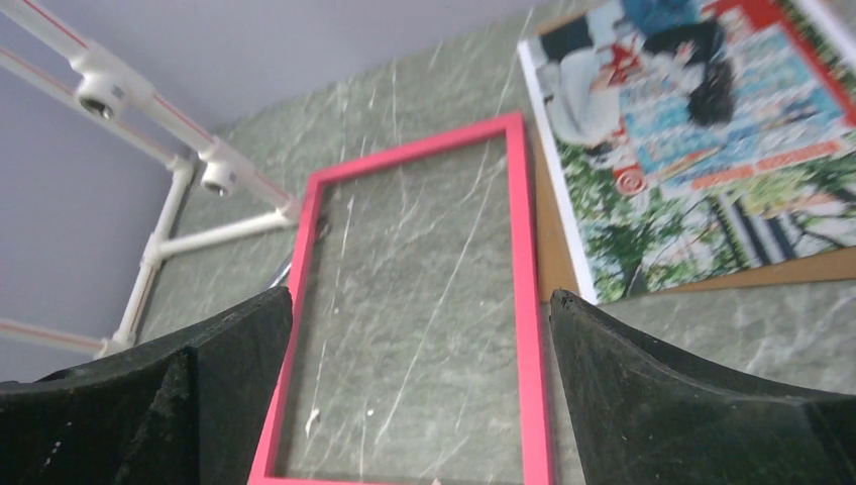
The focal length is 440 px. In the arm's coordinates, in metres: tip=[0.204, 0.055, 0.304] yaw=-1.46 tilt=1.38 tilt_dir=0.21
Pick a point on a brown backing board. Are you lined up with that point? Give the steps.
Brown backing board: at (777, 269)
Where the gripper would land if lowered vertically: (592, 404)
Gap right in the picture ≈ 0.165 m
Gap up in the picture ≈ 0.095 m
Picture right, in the arm's axes = (cos(yaw), sin(yaw)) = (cos(-1.46), sin(-1.46)) = (0.111, -0.994)
Picture up, in the arm's axes = (-sin(yaw), cos(yaw)) = (0.994, 0.111)
Move = gap right × picture right + gap up × picture up = 0.165 × (0.111, -0.994) + 0.095 × (0.994, 0.111) = (0.113, -0.153) m
Target = tip + move = (0.204, 0.055) + (0.113, -0.153) = (0.317, -0.098) m
Distance to move = √(0.113² + (-0.153)²) = 0.190 m
Lined up (within 0.02 m)? 0.190 ≥ 0.02, so no
